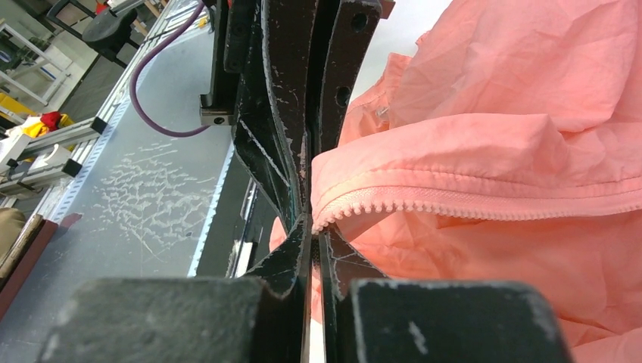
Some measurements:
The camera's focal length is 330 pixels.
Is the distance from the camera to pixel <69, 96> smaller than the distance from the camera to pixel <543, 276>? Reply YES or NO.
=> NO
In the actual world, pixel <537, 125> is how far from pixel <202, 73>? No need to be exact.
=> ~24in
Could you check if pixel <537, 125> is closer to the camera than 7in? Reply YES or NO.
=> YES
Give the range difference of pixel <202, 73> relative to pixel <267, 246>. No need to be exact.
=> ~11in
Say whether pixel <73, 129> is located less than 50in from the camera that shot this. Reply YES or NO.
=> YES
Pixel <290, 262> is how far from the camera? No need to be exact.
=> ~3in
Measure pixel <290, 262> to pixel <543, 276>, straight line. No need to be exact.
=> ~8in
